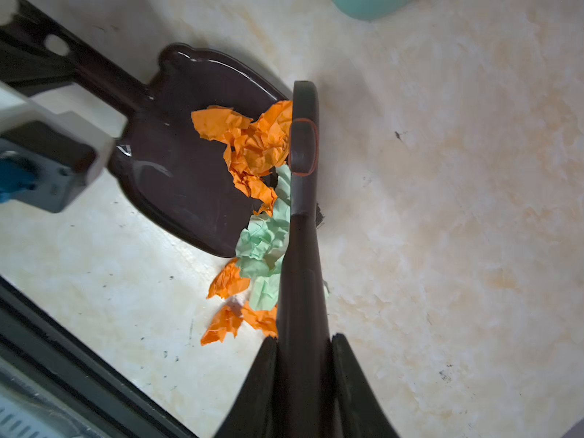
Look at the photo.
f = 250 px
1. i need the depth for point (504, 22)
25.4 cm.
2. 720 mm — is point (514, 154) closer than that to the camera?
Yes
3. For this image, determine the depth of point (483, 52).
I'd estimate 25.9 cm.
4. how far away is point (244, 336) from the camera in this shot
30.6 cm or so.
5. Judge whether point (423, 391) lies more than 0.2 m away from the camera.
Yes
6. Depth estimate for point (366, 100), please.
25.9 cm from the camera.
